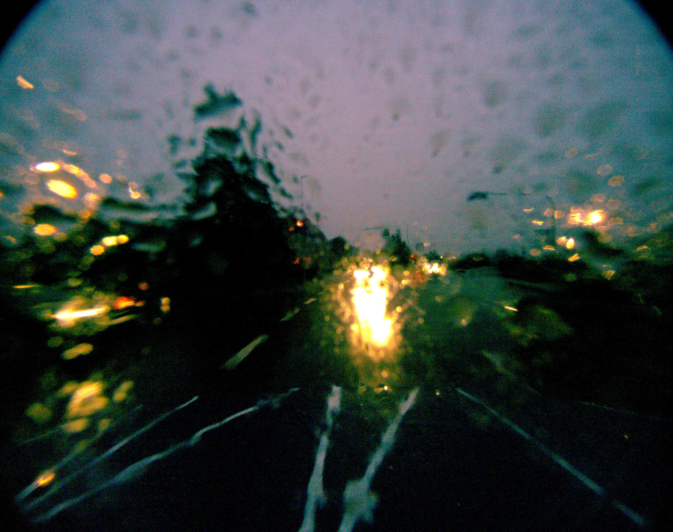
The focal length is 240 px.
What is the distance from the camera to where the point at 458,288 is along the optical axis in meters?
14.4

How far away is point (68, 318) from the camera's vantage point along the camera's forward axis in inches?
179

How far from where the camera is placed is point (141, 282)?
1265cm

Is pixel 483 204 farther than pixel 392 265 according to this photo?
No

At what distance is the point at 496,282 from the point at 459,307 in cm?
1341

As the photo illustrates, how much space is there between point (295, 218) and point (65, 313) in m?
38.3

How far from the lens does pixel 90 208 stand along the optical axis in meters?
30.9

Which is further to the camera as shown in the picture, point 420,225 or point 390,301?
point 420,225

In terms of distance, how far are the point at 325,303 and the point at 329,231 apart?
17450mm

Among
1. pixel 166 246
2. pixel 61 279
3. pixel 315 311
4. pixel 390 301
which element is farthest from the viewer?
pixel 61 279

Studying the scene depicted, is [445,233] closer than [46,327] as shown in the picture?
No

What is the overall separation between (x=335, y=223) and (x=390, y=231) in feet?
20.8

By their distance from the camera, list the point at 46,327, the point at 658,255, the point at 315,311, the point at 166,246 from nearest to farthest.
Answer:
the point at 46,327
the point at 315,311
the point at 166,246
the point at 658,255

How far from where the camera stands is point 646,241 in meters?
34.6

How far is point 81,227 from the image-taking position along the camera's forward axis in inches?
1161

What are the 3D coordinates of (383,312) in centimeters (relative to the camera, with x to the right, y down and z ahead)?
(161, 152, 825)

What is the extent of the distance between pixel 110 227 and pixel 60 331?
3834 centimetres

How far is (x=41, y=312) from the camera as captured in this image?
446cm

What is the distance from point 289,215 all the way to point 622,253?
58.0 metres

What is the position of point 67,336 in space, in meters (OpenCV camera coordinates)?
(-5.12, 1.29, 4.48)

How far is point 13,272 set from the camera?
24546 millimetres

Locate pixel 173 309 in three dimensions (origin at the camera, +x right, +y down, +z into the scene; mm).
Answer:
(-7647, 1894, 10970)

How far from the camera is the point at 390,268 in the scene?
41.0 meters
